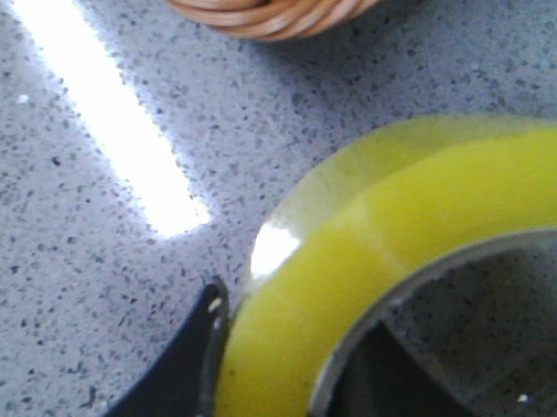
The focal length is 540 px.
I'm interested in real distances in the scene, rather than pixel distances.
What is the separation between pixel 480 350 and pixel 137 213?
120 mm

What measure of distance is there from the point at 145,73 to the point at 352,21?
0.07 meters

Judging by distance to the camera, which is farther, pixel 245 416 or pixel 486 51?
pixel 486 51

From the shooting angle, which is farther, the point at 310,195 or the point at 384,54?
the point at 384,54

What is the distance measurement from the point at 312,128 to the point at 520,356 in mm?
98

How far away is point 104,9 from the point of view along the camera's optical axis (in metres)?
0.17

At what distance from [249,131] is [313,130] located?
0.02m

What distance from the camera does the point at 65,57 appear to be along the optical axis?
171 millimetres

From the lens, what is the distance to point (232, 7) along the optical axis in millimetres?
105

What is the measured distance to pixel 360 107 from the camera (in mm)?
173

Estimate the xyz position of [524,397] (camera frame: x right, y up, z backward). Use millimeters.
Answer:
(76, -58, -175)

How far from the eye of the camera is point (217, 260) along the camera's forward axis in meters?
0.18

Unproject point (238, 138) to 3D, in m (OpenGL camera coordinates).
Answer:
(-0.013, 0.023, -0.174)

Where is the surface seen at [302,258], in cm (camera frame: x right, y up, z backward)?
(0.3, -0.7, -7.5)

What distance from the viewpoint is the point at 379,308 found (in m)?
0.08

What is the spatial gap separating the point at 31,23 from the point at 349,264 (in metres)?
0.15

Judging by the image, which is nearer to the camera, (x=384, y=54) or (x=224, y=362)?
(x=224, y=362)

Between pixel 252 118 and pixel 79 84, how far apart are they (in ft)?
0.19

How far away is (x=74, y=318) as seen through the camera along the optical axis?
0.591ft

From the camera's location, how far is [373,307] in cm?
7.6

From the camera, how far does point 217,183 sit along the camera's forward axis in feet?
0.58
